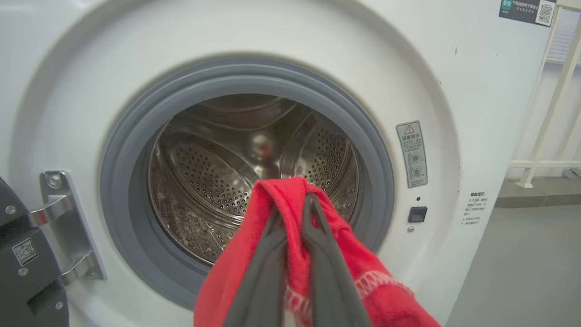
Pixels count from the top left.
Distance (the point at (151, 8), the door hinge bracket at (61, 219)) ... 231 millimetres
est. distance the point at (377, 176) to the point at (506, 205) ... 1507 millimetres
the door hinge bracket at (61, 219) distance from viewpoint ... 239 millimetres
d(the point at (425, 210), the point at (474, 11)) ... 218 millimetres
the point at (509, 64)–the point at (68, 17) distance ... 396 millimetres
